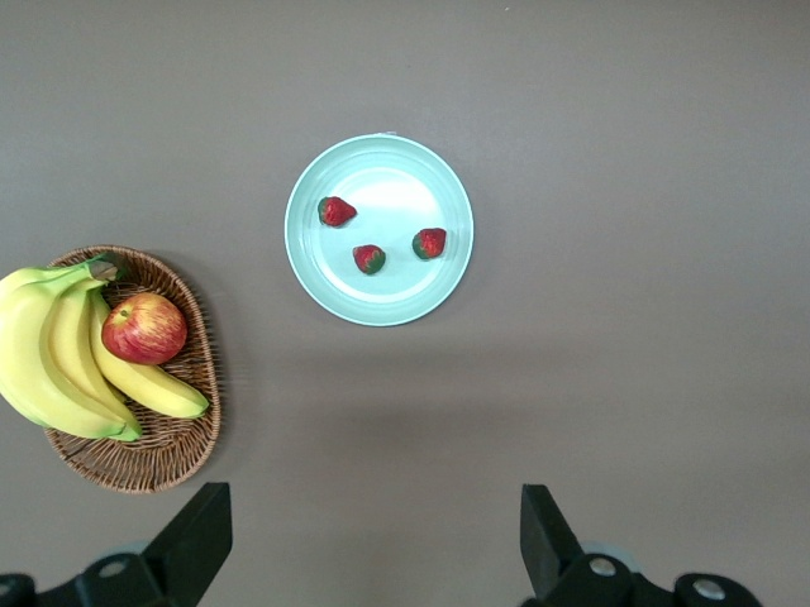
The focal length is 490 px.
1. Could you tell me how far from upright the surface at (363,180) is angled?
~87 degrees
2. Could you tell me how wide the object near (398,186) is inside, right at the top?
~18.7 cm
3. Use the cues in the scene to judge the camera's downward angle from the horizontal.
~83 degrees
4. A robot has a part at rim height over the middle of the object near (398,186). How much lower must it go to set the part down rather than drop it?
~1.6 cm
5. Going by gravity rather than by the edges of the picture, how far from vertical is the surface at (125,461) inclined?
~59 degrees
